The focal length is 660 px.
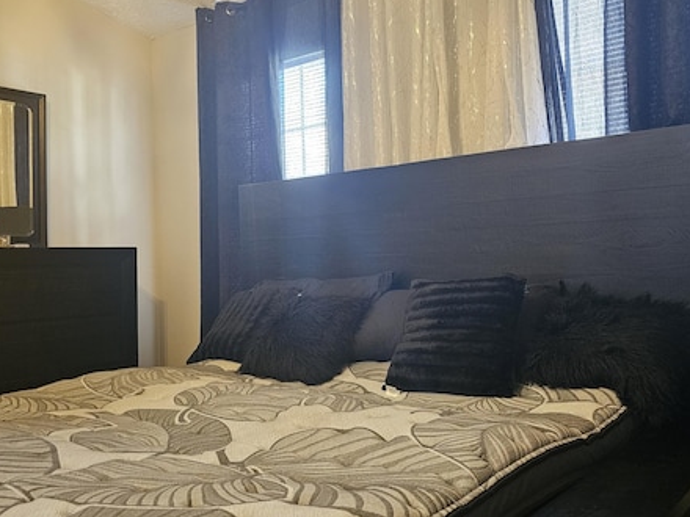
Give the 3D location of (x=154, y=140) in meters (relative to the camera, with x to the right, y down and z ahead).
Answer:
(-1.13, -0.71, 3.94)

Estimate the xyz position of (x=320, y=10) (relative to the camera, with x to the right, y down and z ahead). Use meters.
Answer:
(-0.11, -1.15, 3.04)

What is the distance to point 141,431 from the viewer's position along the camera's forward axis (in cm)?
140

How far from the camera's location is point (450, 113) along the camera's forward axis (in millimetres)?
2577

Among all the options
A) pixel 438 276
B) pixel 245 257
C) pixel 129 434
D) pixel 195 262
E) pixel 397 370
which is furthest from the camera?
pixel 195 262

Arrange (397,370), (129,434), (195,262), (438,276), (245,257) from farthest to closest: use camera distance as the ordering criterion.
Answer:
(195,262), (245,257), (438,276), (397,370), (129,434)

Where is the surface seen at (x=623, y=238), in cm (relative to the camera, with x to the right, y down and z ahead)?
(86, -6, 207)

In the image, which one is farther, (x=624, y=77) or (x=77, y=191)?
(x=77, y=191)

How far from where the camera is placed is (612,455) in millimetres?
1421

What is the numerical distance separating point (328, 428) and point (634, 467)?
62cm

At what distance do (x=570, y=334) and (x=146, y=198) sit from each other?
2.80 m

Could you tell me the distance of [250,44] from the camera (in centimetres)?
326

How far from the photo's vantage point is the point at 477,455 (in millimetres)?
1140

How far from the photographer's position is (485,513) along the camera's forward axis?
3.28ft

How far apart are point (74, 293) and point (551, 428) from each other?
2.37m

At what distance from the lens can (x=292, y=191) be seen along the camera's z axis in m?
2.95

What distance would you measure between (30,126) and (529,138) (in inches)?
97.7

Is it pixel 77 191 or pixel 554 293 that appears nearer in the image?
pixel 554 293

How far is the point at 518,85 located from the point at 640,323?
982mm

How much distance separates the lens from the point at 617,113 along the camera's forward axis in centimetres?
216

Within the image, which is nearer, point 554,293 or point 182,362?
point 554,293

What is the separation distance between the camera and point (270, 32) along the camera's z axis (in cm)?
317

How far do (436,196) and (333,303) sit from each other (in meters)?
0.58
